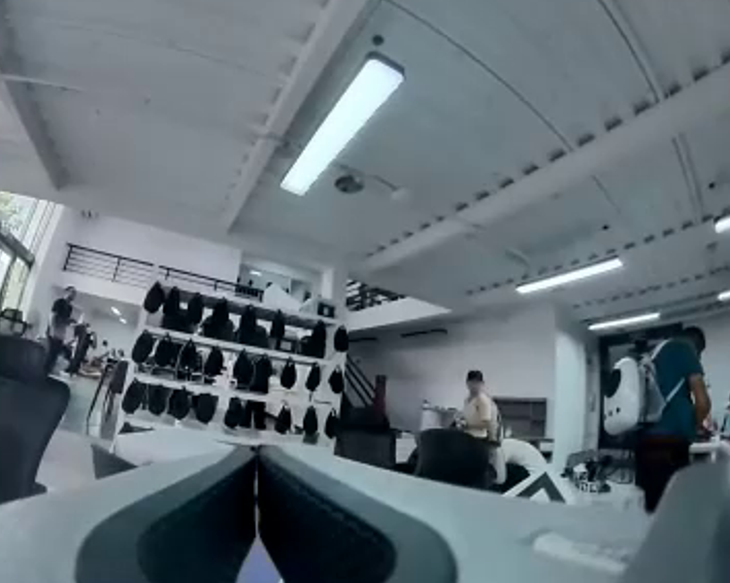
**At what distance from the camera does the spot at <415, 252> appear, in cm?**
362

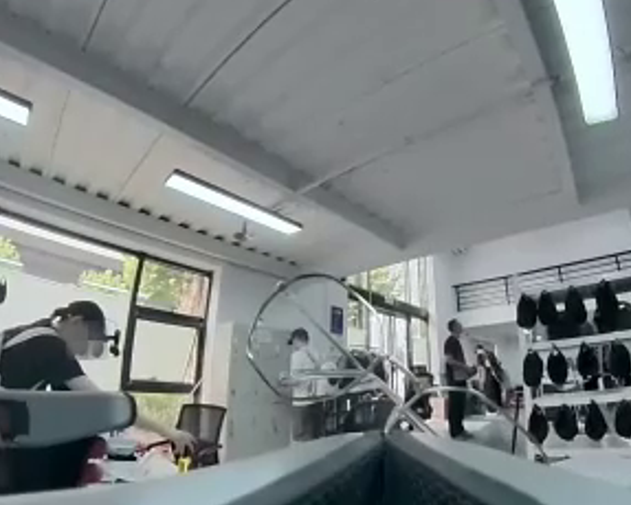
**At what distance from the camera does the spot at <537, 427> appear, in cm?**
186

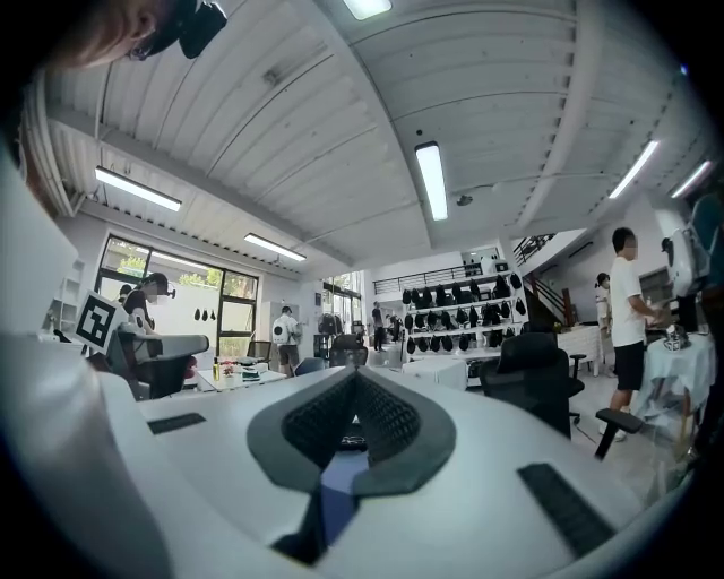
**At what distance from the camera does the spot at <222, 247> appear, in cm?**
325

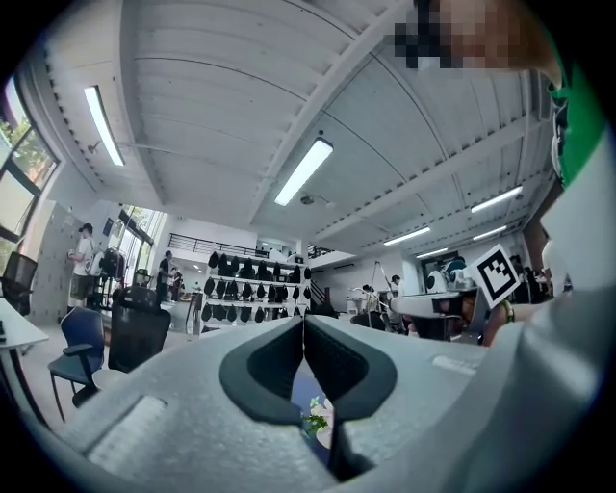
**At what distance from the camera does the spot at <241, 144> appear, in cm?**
156

